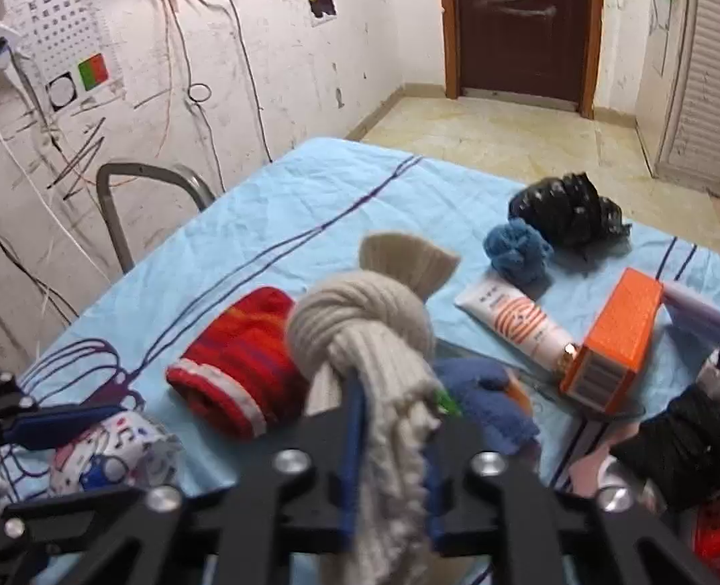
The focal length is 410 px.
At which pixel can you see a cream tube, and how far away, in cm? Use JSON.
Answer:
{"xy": [515, 320], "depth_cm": 18.7}

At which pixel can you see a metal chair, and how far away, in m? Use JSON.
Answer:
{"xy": [108, 204], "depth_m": 0.555}

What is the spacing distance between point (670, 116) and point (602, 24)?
74.5cm

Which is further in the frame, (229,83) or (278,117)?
(278,117)

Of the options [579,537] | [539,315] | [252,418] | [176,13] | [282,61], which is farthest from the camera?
[282,61]

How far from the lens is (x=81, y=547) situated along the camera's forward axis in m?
0.088

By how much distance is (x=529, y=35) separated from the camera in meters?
1.868

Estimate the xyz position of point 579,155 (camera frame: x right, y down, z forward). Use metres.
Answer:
(1.047, -0.663, 1.711)

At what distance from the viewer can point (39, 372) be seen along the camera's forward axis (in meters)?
0.216

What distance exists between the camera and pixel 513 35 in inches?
75.18

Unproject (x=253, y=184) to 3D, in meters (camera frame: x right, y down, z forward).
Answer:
(-0.088, -0.088, 0.326)

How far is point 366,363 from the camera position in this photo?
0.378 feet

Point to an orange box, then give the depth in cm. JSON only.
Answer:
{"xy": [614, 343], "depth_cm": 12.9}

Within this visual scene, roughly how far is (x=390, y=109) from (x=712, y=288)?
234.1 cm

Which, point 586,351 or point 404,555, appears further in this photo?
point 586,351

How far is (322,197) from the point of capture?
300 mm

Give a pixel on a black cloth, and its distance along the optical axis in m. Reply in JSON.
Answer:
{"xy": [694, 442], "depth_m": 0.096}

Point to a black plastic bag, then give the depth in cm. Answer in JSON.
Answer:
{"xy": [567, 210], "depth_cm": 21.3}

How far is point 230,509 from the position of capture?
6.6cm

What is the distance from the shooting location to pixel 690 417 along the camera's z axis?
102mm

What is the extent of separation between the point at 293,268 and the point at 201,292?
0.199 ft

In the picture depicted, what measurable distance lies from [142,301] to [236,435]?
142 mm

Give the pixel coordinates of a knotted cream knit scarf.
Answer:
(374, 375)
